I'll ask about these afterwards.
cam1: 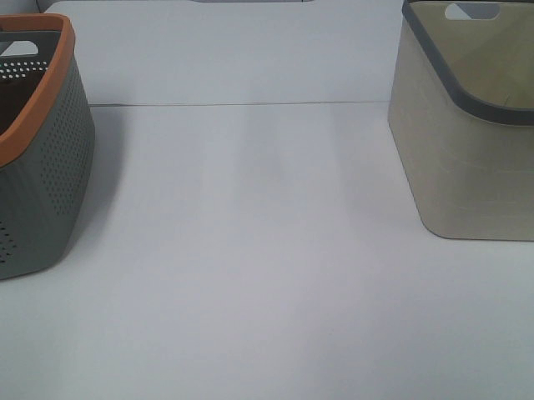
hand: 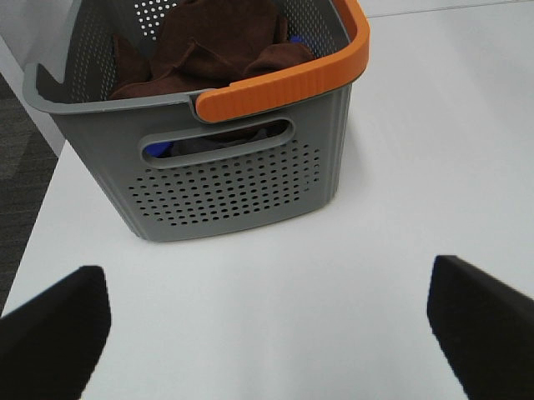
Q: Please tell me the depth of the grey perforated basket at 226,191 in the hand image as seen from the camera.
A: Around 37.2 cm.
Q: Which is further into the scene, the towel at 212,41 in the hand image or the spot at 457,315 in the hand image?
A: The towel at 212,41 in the hand image.
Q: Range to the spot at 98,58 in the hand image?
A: Looks like 49.4 cm.
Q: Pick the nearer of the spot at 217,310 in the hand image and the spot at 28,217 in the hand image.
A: The spot at 217,310 in the hand image is closer to the camera.
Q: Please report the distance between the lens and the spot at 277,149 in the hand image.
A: It's about 34.5 cm away.
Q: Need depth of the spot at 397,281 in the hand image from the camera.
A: The depth is 38.4 cm.
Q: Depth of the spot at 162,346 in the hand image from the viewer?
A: 36.3 cm or so.
